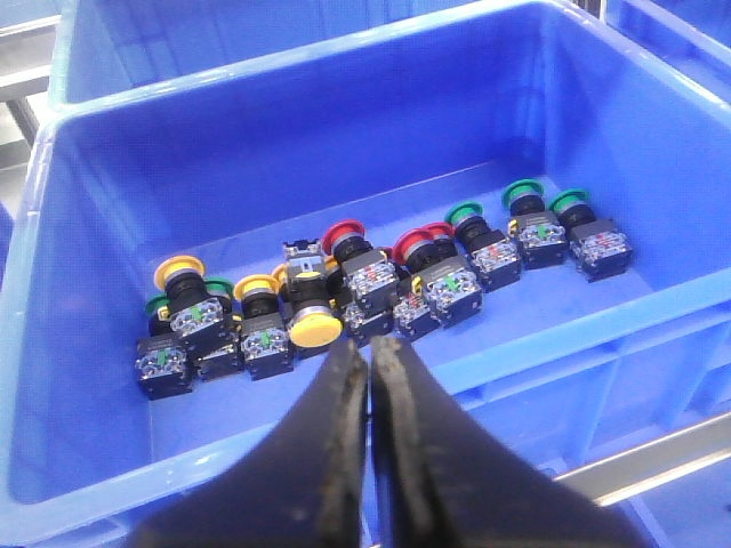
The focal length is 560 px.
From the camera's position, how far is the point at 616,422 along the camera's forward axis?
1.087 ft

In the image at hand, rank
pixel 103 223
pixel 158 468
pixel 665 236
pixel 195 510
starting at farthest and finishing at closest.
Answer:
pixel 103 223, pixel 665 236, pixel 158 468, pixel 195 510

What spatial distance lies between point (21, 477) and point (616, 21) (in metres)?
0.515

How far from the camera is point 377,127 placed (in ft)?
1.663

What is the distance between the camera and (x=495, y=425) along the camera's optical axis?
28.7 cm

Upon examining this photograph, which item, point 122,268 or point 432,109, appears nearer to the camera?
point 122,268

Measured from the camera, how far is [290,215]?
1.788ft

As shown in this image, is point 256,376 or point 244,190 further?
point 244,190

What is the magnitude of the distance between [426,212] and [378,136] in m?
0.086

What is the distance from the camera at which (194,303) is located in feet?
1.352

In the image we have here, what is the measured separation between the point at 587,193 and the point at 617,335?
0.901 feet

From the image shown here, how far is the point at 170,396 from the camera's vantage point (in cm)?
42.6

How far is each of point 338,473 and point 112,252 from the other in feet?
1.408

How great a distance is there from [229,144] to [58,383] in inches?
9.47

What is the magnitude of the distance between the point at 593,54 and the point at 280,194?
288mm

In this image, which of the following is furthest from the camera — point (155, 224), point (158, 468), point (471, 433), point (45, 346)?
point (155, 224)

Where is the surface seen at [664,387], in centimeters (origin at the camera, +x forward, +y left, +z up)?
(31.6, -16.6, -7.8)

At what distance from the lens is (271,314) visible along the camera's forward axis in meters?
0.437

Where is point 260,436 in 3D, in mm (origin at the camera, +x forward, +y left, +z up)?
(230, 43, -77)

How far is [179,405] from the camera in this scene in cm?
42.1

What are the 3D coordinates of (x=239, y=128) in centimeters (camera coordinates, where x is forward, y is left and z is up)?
(46.6, 10.6, 10.0)

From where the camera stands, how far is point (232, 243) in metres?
0.534
